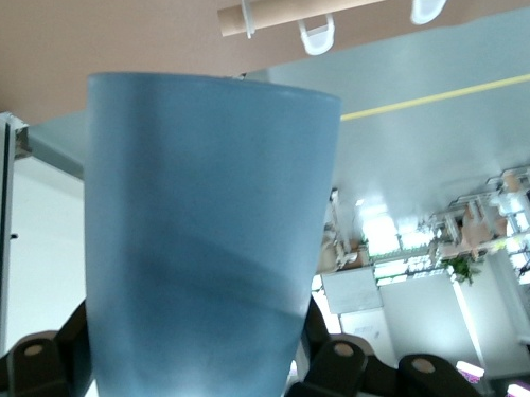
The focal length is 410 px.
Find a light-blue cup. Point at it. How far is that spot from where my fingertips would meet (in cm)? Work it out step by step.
Where the fingertips would meet: pixel (202, 302), depth ≈ 16.4 cm
Light-blue cup: pixel (205, 250), depth ≈ 10.4 cm
Ahead = object depth - fingertip depth = 10.4 - 16.4 = -6.0 cm
Right of the fingertips ≈ 0.5 cm
Down from the fingertips ≈ -3.6 cm
Distance = √(ahead² + right² + down²) = √((-6.0)² + 0.5² + (-3.6)²) = 7.0 cm
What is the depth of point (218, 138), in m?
0.099
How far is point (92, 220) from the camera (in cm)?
11.4
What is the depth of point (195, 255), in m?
0.104
